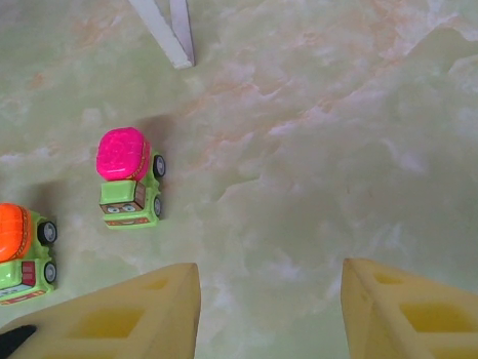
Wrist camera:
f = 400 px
I need to know which of the pink-topped car near column 126, row 175 and the orange-topped car near column 9, row 252 is closer to the gripper fingertips. Reply in plain English.
Answer: Closest is the pink-topped car.
